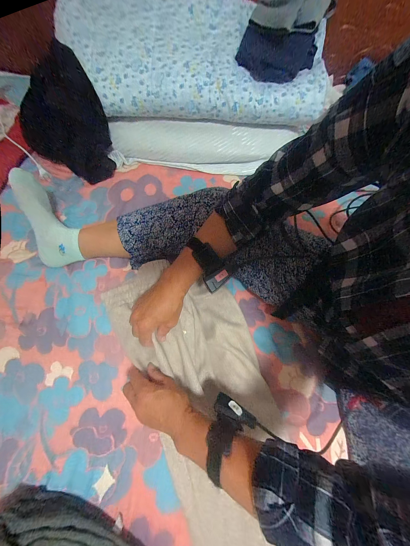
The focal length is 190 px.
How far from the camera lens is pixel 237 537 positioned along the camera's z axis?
323 mm

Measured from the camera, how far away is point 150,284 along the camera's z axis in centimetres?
39.0

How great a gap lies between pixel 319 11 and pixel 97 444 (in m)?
1.10

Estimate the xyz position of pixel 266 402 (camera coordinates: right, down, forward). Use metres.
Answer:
(0.129, 0.272, 0.389)

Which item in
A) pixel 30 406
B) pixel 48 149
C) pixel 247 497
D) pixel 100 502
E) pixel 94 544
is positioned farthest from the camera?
pixel 48 149

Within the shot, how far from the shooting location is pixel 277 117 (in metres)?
0.50

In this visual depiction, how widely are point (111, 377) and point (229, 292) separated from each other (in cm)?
32.8

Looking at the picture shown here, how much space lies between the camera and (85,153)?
547mm

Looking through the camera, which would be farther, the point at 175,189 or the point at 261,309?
the point at 175,189

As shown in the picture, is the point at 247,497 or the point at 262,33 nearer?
the point at 247,497

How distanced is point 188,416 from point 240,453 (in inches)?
3.48

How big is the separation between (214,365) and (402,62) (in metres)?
0.47

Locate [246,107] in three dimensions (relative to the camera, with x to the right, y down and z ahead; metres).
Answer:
(0.107, -0.425, 0.475)

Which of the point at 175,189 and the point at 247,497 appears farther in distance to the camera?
the point at 175,189

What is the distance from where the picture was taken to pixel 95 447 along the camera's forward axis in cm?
37.2

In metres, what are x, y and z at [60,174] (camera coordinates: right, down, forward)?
(-0.437, -0.298, 0.559)

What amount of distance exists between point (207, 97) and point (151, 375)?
65.1cm

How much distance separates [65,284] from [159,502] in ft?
1.64

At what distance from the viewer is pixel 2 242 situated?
1.616 ft

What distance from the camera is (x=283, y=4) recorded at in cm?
37.9

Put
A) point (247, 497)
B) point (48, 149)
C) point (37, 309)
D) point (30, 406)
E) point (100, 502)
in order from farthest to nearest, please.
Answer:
point (48, 149) > point (37, 309) > point (30, 406) > point (100, 502) > point (247, 497)

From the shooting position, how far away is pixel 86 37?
0.43 meters

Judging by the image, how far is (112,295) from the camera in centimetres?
44.5
